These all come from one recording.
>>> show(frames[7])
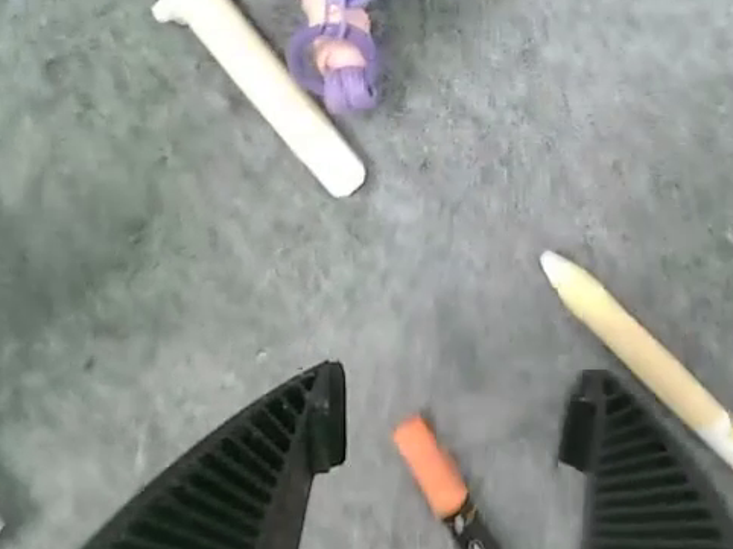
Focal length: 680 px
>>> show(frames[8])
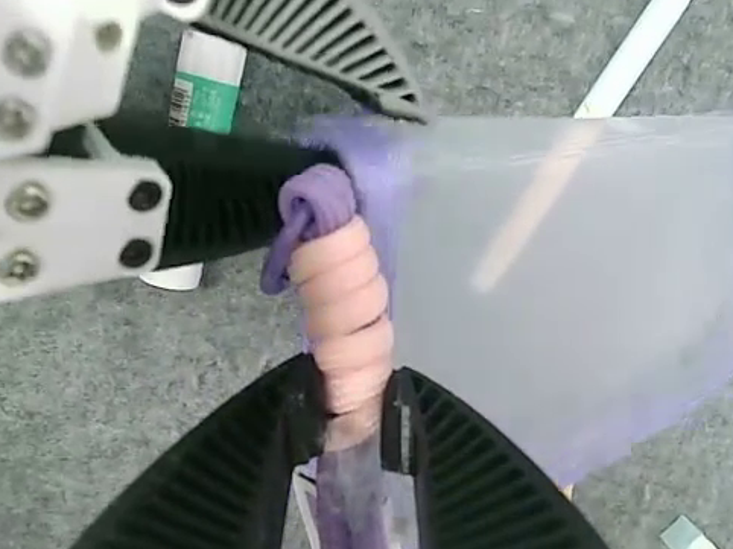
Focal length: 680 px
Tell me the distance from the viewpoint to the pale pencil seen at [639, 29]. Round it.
About 9 inches.
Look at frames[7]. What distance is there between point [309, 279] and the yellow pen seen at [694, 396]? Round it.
Approximately 5 inches.
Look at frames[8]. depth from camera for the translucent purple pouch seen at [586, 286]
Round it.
It's roughly 10 inches from the lens.
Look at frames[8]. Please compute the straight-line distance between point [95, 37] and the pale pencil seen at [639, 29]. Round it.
8 inches
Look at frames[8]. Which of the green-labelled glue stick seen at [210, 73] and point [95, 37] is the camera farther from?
I think the green-labelled glue stick seen at [210, 73].
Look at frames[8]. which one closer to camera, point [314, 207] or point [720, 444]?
Point [314, 207] is the nearer one.
